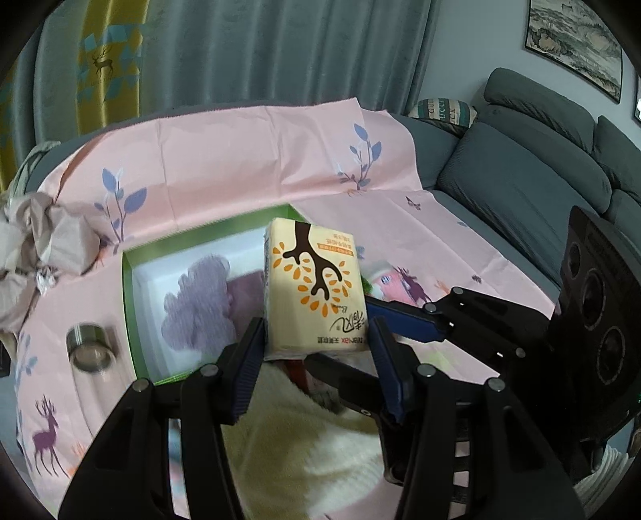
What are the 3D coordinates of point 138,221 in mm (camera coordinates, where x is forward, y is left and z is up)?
(381, 359, 79)

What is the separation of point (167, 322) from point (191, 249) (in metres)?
0.122

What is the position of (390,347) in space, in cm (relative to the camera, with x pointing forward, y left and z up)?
(8.8, -2.7, -3.3)

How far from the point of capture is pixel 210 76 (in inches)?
23.67

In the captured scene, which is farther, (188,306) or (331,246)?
(188,306)

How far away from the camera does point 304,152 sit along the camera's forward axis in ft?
1.703

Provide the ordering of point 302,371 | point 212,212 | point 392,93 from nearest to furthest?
point 302,371
point 212,212
point 392,93

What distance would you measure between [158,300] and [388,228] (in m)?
0.442

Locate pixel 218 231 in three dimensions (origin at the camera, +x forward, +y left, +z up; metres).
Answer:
(0.329, 0.147, 0.044)

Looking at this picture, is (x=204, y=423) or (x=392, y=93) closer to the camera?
(x=204, y=423)

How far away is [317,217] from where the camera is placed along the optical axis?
0.483m

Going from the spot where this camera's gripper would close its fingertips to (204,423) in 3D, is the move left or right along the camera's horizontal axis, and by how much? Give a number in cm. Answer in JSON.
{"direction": "left", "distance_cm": 3.0}

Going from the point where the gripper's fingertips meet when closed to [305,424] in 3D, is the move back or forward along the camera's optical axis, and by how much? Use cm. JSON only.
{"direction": "forward", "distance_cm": 3.1}

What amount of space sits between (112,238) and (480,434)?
570 millimetres

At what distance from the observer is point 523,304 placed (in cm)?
40.4

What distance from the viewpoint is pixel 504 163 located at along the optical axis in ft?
2.085

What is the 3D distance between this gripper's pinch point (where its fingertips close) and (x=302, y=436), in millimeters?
105

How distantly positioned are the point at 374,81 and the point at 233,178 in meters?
1.016

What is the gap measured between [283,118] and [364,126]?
0.686ft

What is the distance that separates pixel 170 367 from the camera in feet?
0.730

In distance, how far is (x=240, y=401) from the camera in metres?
0.069

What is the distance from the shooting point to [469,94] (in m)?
0.900

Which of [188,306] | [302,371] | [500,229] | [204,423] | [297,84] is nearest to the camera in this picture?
[204,423]

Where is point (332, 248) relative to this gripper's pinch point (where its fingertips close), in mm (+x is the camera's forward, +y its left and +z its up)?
(0, -6, 42)

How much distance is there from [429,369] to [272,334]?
0.064 meters

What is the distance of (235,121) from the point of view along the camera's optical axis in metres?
0.425

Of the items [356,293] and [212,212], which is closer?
[356,293]
